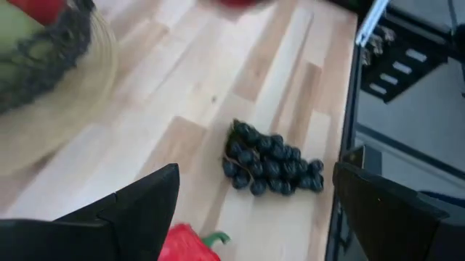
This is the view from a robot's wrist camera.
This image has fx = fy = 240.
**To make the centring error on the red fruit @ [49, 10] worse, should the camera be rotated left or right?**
right

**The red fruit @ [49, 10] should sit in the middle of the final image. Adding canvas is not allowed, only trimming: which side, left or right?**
right

